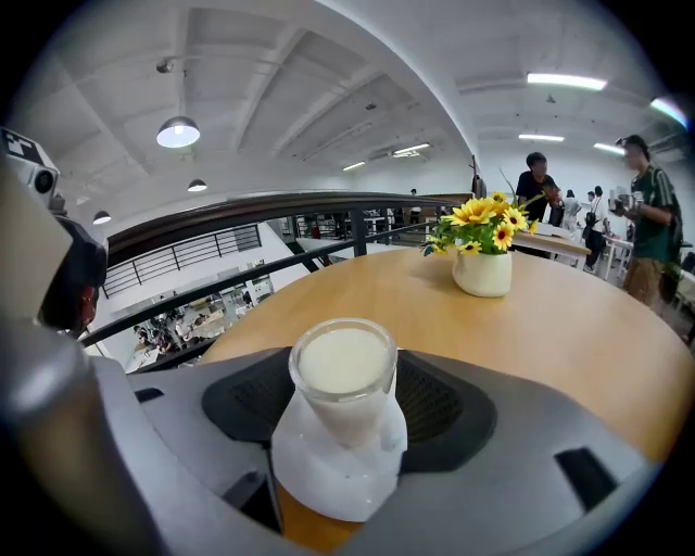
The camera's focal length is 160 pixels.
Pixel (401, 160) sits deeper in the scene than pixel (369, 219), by 1.3 metres.
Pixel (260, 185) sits 5.3 metres from the camera.
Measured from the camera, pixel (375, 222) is 4.0 metres away.
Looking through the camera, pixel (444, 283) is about 0.3 metres away.
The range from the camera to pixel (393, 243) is 3.9 metres.
